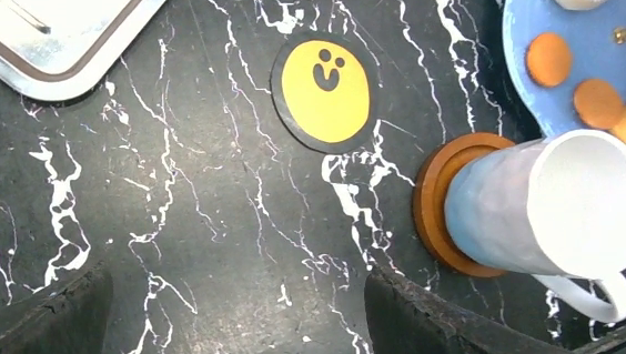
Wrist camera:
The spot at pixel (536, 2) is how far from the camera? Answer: 42.7 centimeters.
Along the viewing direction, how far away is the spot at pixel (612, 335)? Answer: I'd say 42.5 centimeters.
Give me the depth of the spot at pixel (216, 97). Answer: That's 33.3 centimeters.
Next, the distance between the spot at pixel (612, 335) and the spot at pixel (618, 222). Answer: Just about 16.5 centimeters.
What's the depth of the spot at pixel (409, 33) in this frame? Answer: 39.0 centimeters or so.
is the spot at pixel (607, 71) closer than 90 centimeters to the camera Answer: yes
